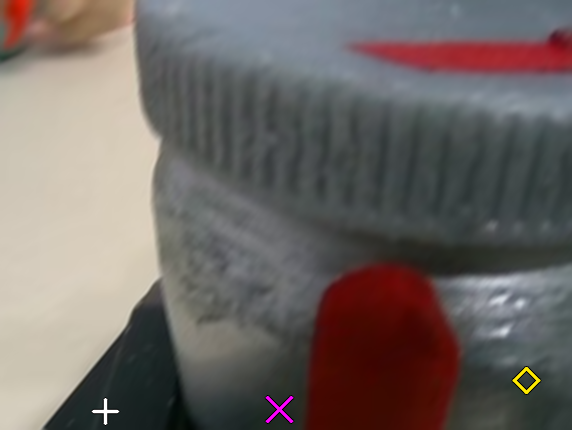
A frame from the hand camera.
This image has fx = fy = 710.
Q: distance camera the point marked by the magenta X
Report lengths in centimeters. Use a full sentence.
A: In camera coordinates, the point marked by the magenta X has a depth of 6 cm.
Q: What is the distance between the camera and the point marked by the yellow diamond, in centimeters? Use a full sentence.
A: By my estimate, the point marked by the yellow diamond is 5 cm from the camera.
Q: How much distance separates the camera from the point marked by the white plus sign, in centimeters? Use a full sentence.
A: The point marked by the white plus sign lies at roughly 6 cm from the camera.
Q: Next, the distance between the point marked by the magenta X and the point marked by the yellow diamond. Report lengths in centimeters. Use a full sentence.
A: The Euclidean distance from the point marked by the magenta X to the point marked by the yellow diamond measures 2 cm.
